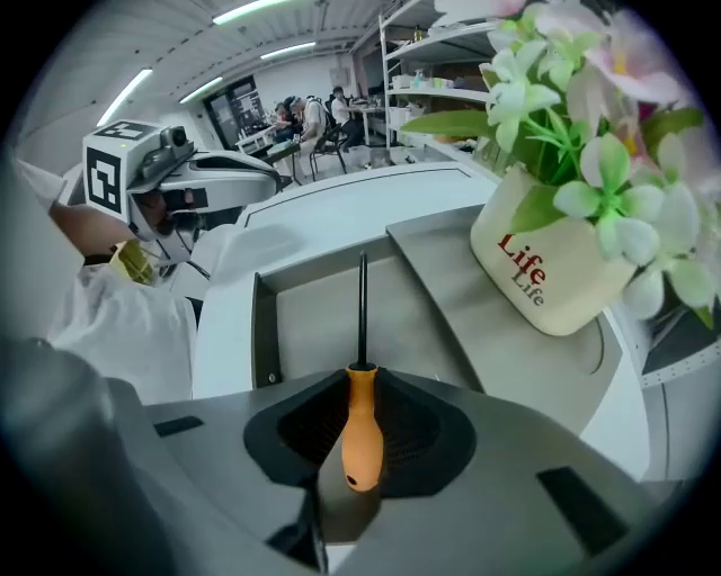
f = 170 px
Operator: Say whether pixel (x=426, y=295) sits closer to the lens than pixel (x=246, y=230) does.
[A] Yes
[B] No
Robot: A
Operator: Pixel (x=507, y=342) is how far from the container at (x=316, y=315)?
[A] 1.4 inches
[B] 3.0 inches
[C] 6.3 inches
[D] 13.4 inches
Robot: C
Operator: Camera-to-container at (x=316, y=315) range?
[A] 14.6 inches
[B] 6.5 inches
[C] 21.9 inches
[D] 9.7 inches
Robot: B
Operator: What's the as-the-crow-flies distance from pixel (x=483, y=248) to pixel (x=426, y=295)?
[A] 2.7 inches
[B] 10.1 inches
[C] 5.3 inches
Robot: A
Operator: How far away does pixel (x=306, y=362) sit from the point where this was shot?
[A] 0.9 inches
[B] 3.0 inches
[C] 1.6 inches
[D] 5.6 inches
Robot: D
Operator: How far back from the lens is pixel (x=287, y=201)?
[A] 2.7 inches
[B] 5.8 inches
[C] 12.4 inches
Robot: C
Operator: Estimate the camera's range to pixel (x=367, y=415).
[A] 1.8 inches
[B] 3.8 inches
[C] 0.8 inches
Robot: B
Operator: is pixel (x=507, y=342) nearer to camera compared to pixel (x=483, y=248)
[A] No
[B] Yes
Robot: B
